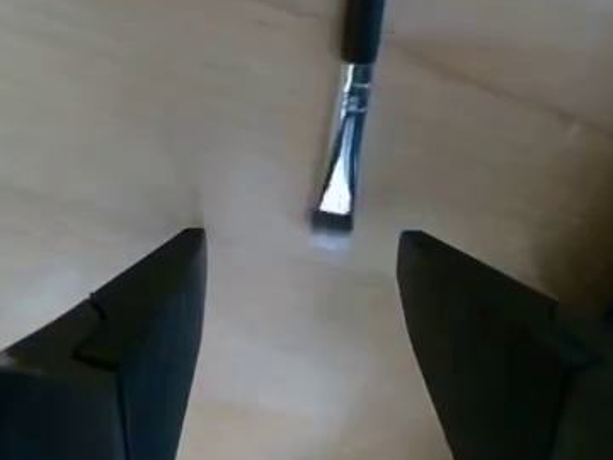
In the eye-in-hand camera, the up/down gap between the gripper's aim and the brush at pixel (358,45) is 4 cm up.
